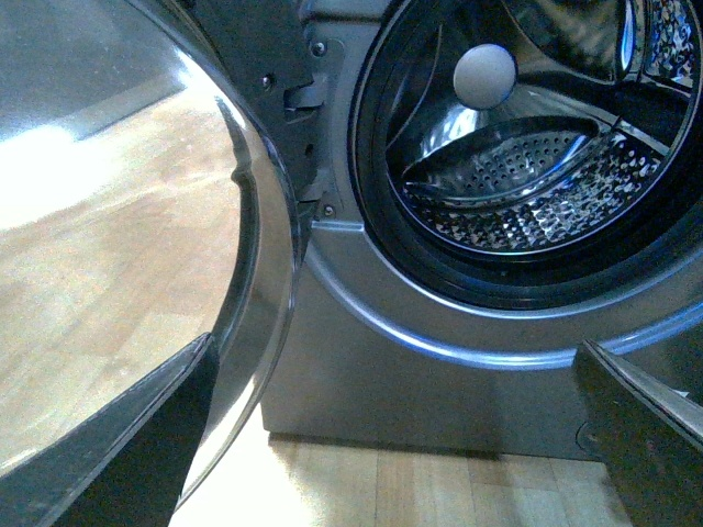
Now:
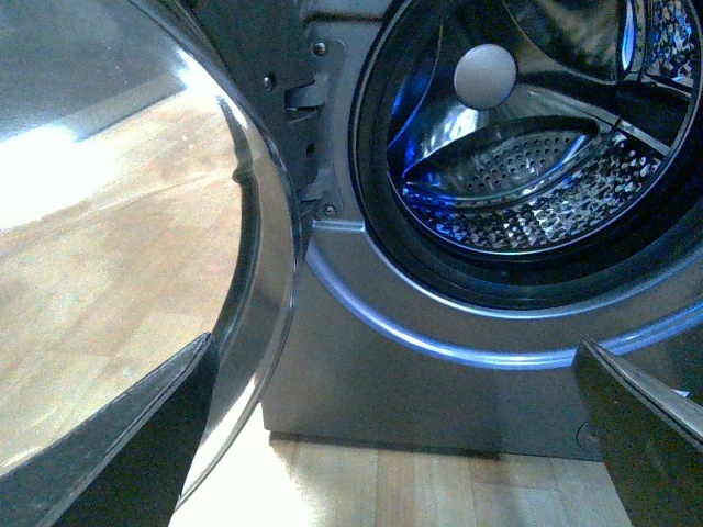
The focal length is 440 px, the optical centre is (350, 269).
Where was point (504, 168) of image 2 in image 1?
[504, 168]
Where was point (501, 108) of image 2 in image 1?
[500, 108]
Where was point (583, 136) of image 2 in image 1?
[583, 136]
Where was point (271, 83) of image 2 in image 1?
[270, 84]
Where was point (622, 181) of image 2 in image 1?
[621, 181]
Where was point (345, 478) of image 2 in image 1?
[344, 478]
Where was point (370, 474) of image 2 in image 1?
[369, 475]
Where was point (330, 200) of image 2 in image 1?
[329, 200]
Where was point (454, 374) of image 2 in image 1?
[453, 375]
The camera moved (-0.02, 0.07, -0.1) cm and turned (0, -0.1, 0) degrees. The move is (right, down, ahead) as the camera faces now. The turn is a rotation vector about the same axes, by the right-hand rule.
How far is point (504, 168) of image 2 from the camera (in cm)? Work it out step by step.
Match in image 1: (504, 168)
Lens distortion: small
Corrected for the turn = (504, 168) rotated by (0, 0.1, 0) degrees = (505, 168)
Disparity in x = 505 - 504 = 1 px, too small to triangulate
Estimated depth: about 79.5 cm
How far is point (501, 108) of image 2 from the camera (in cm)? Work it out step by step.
Match in image 1: (500, 108)
Lens distortion: small
Corrected for the turn = (500, 108) rotated by (0, 0.1, 0) degrees = (501, 108)
Disparity in x = 501 - 501 = 0 px, too small to triangulate
Estimated depth: about 81.6 cm
